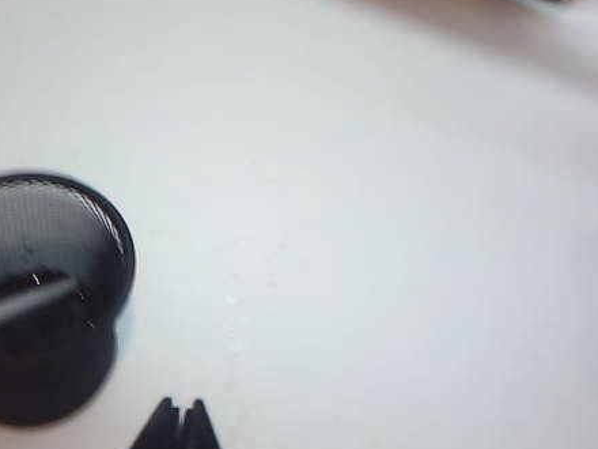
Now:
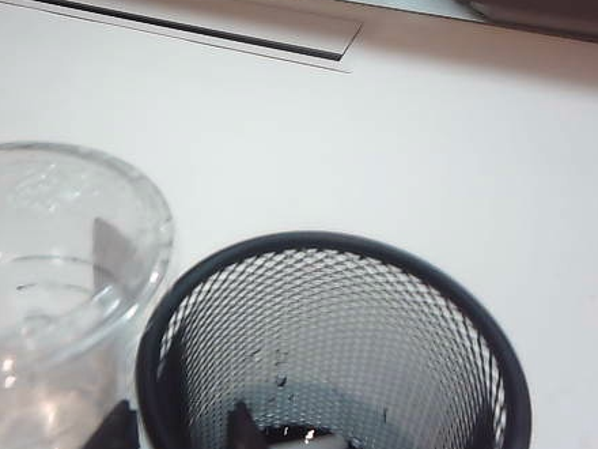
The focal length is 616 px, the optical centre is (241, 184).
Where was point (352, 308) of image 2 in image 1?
[59, 217]
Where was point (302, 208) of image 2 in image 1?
[76, 98]
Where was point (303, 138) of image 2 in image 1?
[90, 25]
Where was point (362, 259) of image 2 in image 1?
[62, 193]
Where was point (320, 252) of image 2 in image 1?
[36, 186]
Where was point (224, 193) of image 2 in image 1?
[12, 79]
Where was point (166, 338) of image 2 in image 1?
out of view
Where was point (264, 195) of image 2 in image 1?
[46, 82]
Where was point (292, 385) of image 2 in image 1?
[28, 253]
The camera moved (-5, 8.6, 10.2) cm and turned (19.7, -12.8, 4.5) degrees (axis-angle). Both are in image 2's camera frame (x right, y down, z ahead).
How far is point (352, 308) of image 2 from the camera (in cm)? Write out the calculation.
Same point in image 1: (59, 217)
Lens distortion: small
Corrected for the turn = (59, 217) rotated by (-19.7, 12.8, -4.5) degrees = (206, 447)
Parallax in x = 206 - 352 = -146 px
Pixels from centre = 206 - 241 = -35 px
Depth = (focal length × move right - pixels from centre × move ahead) / parallax = (616 × (-5) - (-35) × 10.2) / (-146) = (-3080 - (-357)) / (-146) = -2723 / (-146) = 18.7 cm
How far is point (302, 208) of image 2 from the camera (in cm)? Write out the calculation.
Same point in image 1: (76, 98)
Lens distortion: small
Corrected for the turn = (76, 98) rotated by (-19.7, 12.8, -4.5) degrees = (220, 320)
Parallax in y = 320 - 208 = 112 px
Pixels from centre = 320 - 184 = 136 px
Depth = (focal length × move down - pixels from centre × move ahead) / parallax = (616 × 8.6 - 136 × 10.2) / 112 = (5297.6 - 1387.2) / 112 = 3910.4 / 112 = 34.9 cm
